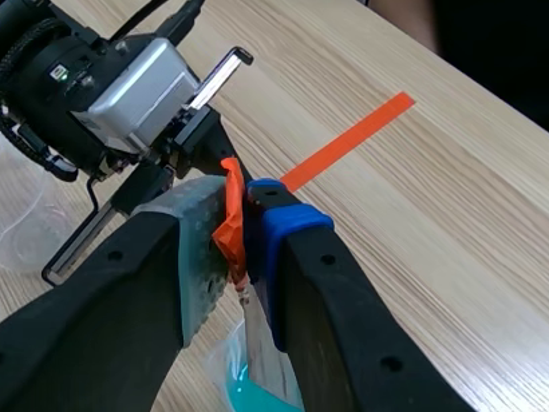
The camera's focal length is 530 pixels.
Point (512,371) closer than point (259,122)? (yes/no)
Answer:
yes
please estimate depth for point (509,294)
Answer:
Relative to the camera, point (509,294) sits at a depth of 16.6 inches.
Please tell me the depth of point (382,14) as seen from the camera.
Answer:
The range from the camera to point (382,14) is 28.1 inches.
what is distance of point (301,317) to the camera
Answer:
Along the camera's viewing axis, point (301,317) is 3.6 inches out.
